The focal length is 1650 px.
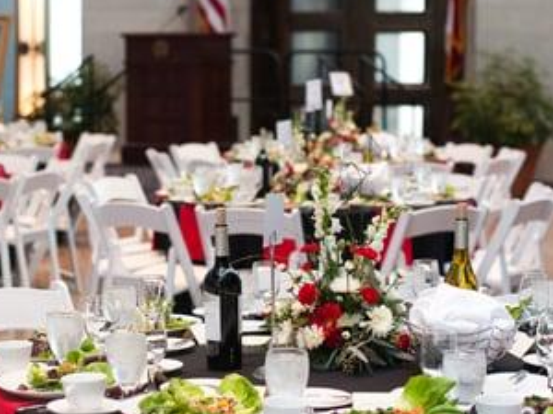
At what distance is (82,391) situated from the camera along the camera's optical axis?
11.6ft

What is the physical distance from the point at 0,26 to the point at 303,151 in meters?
11.1

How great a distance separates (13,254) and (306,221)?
4093 mm

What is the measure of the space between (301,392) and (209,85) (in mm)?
13434

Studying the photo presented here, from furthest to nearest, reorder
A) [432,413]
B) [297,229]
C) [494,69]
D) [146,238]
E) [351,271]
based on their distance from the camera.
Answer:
[494,69] → [146,238] → [297,229] → [351,271] → [432,413]

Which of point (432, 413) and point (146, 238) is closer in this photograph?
point (432, 413)

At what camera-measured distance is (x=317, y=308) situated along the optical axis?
395 centimetres

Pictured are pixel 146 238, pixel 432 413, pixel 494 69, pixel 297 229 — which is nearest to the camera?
pixel 432 413

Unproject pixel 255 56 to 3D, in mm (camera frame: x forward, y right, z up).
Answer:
(18889, -243, 1727)

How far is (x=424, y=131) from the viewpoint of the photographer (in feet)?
60.4

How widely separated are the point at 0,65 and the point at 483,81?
594cm

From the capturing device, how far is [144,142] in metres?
17.1

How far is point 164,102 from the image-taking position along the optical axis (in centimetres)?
1691

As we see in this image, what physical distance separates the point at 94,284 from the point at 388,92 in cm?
1065

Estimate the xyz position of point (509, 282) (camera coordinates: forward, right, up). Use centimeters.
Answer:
(822, 116, -38)

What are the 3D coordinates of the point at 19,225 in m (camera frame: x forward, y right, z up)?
(9.79, -1.53, -0.11)

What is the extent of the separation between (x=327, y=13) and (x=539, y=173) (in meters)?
3.08

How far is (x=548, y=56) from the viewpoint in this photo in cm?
1759

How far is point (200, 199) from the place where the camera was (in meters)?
8.28

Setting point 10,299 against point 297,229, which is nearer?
point 10,299

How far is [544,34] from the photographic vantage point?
17.6m

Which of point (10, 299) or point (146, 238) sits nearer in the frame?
point (10, 299)

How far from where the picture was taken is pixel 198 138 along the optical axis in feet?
54.9
